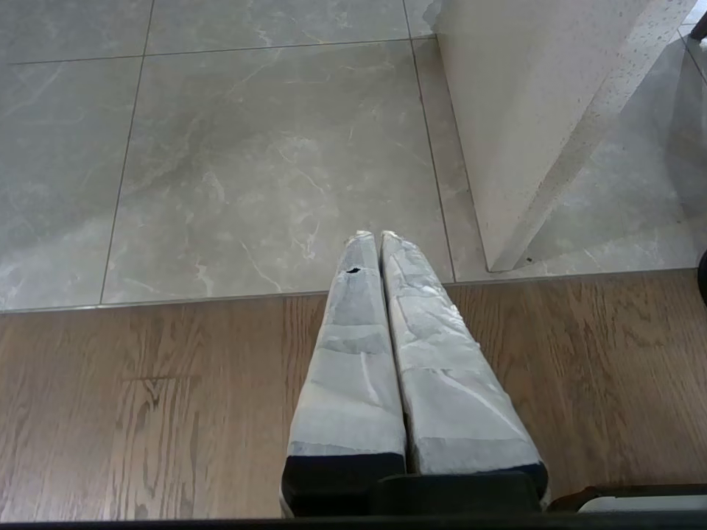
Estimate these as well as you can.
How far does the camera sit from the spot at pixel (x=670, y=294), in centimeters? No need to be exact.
83 centimeters

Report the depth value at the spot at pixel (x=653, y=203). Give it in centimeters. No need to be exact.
91 centimeters

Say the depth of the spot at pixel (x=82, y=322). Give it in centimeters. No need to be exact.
79 centimeters

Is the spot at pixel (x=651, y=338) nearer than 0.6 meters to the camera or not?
no

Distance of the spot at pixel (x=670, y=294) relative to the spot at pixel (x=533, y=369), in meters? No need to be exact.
0.28 meters

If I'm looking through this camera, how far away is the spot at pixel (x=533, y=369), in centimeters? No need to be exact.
77 centimeters

